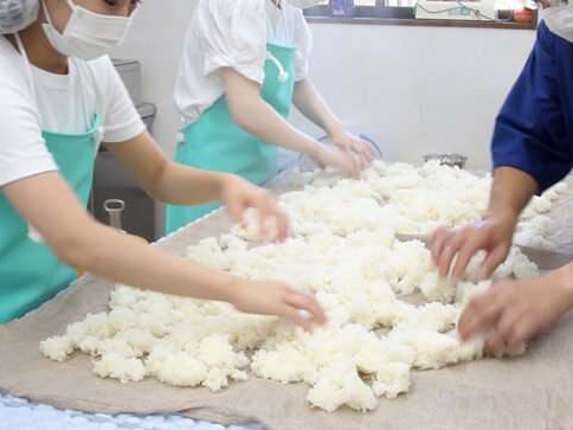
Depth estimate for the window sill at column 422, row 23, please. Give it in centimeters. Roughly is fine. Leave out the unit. 394
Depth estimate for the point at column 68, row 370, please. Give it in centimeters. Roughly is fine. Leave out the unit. 206
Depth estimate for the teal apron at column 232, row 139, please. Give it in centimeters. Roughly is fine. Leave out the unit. 298
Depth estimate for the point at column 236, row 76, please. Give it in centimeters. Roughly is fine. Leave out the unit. 283
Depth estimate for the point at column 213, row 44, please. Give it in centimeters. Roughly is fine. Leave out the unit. 283
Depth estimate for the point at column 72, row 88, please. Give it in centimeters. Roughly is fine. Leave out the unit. 225
